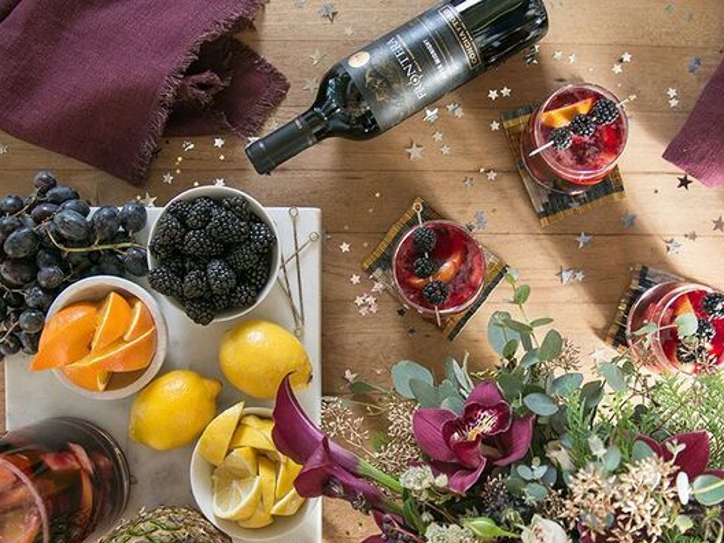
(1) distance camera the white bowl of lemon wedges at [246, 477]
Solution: 948 mm
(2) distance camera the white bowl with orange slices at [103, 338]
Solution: 920 mm
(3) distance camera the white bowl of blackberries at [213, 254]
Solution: 920 mm
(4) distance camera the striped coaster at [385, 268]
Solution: 1053 mm
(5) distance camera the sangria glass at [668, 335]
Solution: 1022 mm
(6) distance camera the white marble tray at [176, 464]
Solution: 1009 mm
